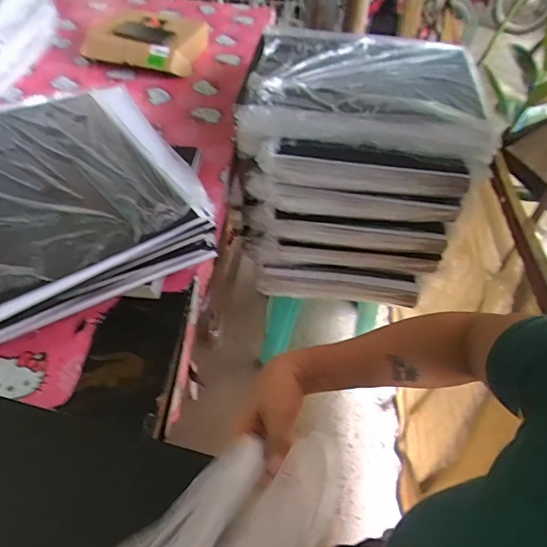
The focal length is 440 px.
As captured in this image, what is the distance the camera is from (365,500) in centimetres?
142.4

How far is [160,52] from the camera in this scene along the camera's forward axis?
4.054ft

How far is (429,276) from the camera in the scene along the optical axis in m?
1.153

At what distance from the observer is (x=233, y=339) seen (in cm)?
180.2

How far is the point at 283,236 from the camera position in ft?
3.372

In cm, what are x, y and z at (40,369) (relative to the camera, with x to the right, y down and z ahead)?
(-34.2, 14.1, 64.7)

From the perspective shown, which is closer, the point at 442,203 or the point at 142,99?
the point at 442,203

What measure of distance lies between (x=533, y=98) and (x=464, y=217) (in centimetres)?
100.7

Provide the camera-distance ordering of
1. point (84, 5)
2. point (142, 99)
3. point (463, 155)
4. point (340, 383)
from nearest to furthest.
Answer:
point (340, 383)
point (463, 155)
point (142, 99)
point (84, 5)

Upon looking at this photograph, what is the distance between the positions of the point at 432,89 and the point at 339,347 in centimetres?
79.6

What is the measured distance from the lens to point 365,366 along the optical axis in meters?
0.474

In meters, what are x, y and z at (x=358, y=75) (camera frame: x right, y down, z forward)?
(0.197, -0.461, 1.028)

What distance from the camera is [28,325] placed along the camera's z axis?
2.112ft

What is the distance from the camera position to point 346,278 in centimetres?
113.6

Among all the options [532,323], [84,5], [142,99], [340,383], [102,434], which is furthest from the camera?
[84,5]

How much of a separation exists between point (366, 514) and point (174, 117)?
4.305 feet

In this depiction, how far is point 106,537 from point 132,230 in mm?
425

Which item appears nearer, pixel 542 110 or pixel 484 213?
pixel 484 213

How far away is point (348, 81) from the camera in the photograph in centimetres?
100.1

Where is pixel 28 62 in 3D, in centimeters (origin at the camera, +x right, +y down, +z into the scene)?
(-67.3, -57.8, 121.1)

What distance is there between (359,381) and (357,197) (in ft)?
1.784

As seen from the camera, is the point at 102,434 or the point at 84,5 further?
the point at 84,5

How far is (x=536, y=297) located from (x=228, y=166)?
67.2cm
